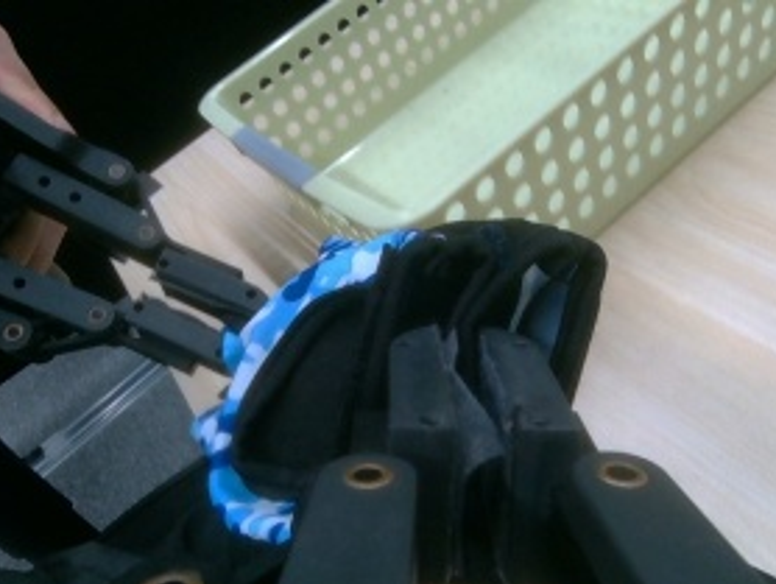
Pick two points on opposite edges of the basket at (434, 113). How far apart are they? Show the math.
Actual size ≈ 25.8 cm
Opposite edges: (207, 118), (724, 118)
Apparent size = 724 - 207 = 517 px
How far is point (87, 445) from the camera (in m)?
1.34
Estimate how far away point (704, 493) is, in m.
0.20
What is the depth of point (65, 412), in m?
1.45
